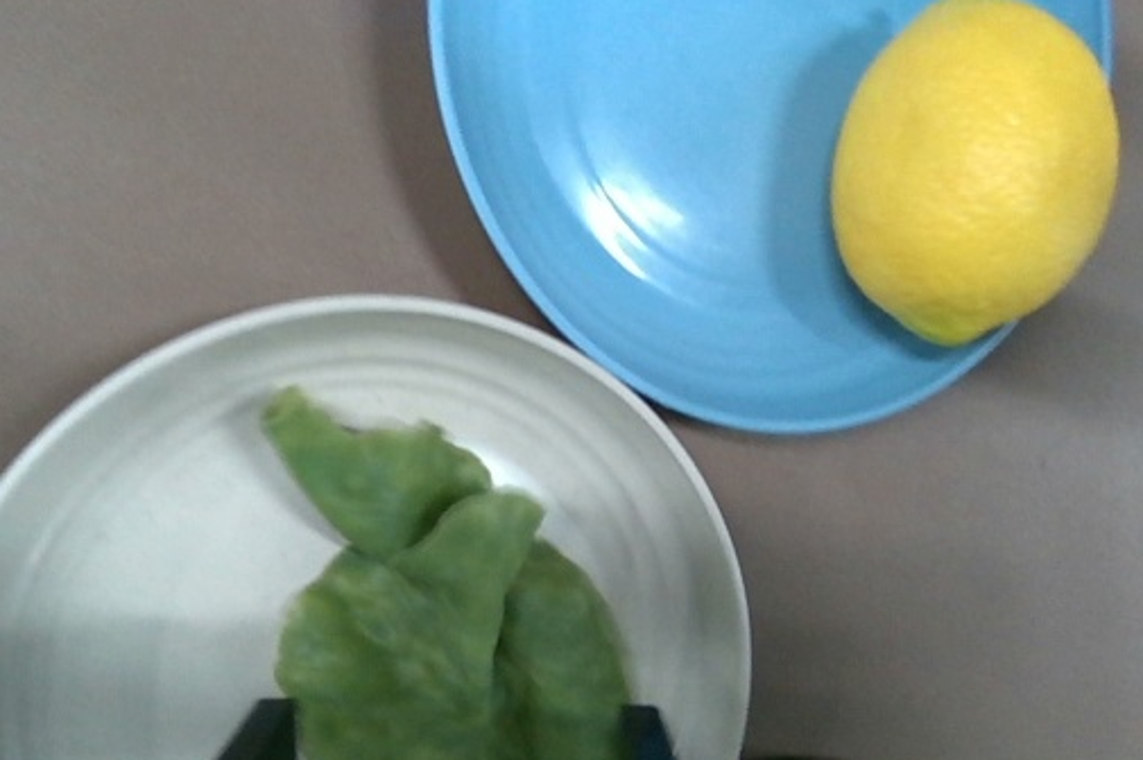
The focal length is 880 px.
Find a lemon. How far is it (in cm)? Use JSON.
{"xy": [974, 168], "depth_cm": 20.2}
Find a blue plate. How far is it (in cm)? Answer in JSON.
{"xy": [652, 50], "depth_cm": 22.8}
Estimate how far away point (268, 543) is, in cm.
21.4
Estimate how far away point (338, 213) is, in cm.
21.8
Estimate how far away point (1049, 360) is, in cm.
28.3
